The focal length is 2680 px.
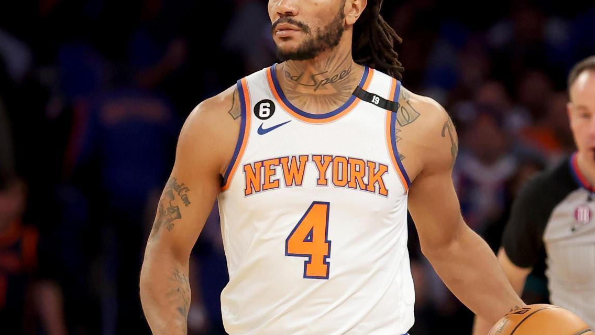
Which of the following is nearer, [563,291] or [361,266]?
[361,266]

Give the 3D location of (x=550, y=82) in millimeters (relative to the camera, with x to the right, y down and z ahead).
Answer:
(2188, -739, 23171)

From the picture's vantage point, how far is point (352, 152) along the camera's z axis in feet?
28.6

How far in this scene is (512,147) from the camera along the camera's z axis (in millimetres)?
21467

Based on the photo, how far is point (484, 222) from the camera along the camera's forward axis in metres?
19.5

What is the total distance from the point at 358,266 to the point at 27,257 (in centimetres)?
1033

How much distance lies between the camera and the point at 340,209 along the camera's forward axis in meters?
8.62

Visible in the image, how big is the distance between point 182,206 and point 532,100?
14203 mm

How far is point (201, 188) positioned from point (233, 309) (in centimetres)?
44

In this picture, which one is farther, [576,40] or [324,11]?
[576,40]

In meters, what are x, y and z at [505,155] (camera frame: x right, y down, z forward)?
(1.62, -0.09, 20.94)

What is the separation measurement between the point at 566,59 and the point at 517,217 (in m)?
13.4

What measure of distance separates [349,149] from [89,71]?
14.1 m

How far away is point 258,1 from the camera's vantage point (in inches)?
958

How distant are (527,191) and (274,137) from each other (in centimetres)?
296

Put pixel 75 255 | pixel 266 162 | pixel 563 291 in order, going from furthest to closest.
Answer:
pixel 75 255
pixel 563 291
pixel 266 162

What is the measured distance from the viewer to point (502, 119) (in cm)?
2139

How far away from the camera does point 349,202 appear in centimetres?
862

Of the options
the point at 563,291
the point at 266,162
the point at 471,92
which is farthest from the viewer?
the point at 471,92

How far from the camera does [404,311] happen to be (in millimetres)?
8921

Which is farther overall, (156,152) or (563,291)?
(156,152)

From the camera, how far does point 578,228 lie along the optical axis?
440 inches

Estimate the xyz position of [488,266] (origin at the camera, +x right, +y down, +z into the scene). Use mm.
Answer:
(676, 350, 9449)
